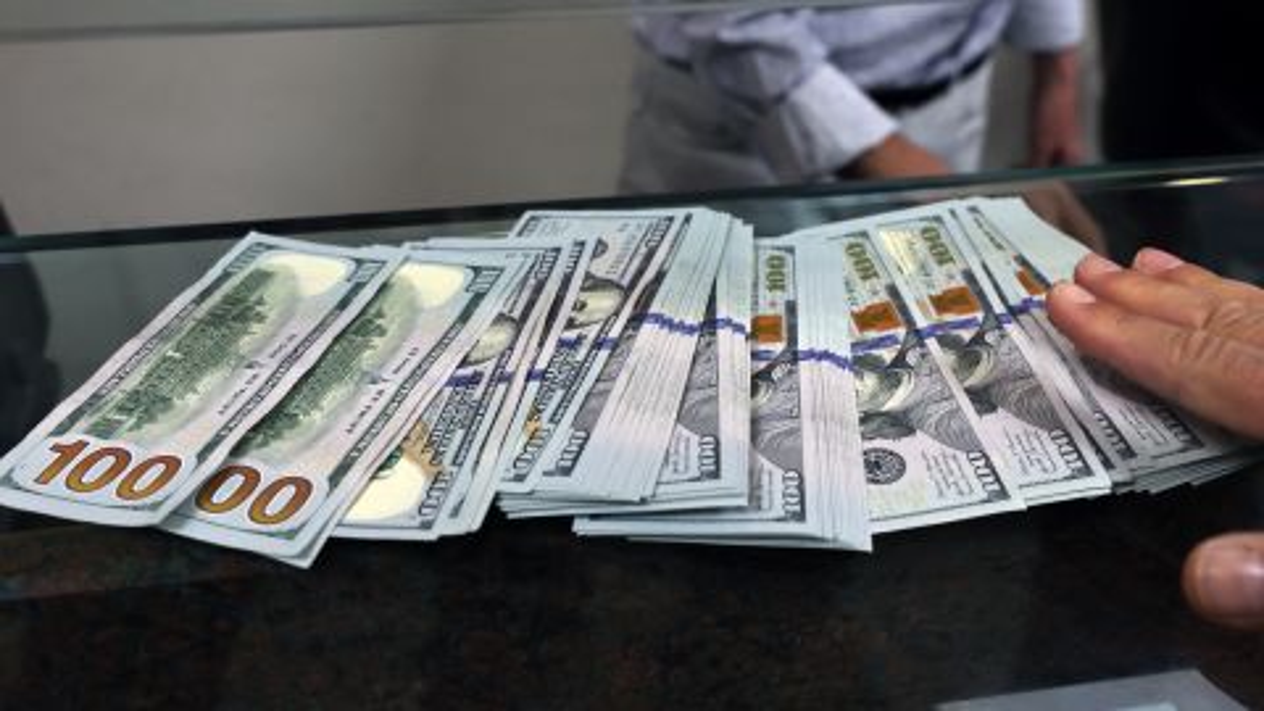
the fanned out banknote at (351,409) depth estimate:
57 cm
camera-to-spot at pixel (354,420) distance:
57 cm
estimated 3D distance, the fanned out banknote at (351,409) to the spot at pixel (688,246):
14 cm
